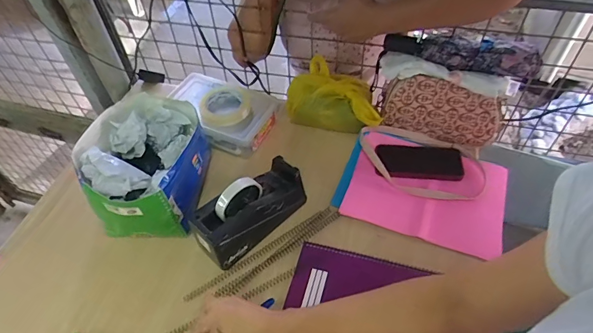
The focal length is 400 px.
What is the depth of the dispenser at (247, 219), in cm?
66.8
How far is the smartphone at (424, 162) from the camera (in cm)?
77.1
